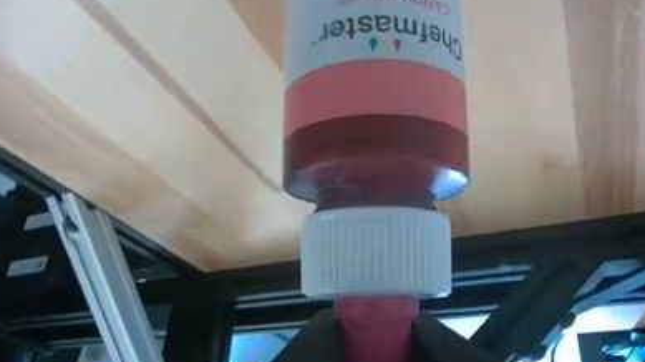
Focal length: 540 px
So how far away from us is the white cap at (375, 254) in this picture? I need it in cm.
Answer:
9.0 centimeters
